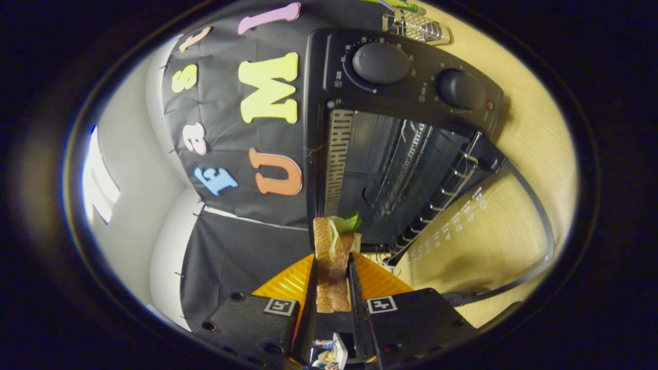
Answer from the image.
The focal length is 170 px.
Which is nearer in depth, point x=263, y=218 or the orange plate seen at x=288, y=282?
The orange plate seen at x=288, y=282.

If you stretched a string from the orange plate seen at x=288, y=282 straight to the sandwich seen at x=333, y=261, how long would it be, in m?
0.045 meters.

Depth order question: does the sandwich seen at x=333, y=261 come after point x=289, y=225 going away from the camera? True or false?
False.

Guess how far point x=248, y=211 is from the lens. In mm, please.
1143 millimeters.

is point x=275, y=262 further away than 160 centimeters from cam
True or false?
False.

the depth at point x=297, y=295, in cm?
7.6 centimeters.

